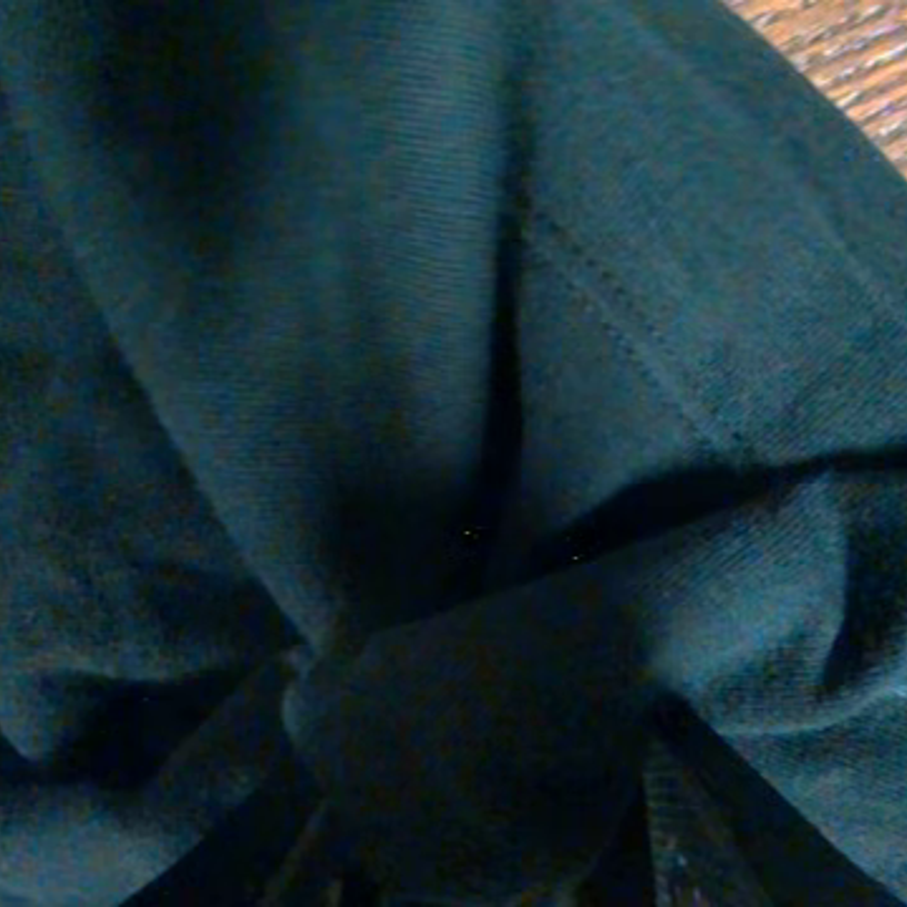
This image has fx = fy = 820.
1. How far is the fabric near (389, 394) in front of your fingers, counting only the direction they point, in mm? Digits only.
16
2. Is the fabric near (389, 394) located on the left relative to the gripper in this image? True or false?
True
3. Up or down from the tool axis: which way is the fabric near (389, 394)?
up
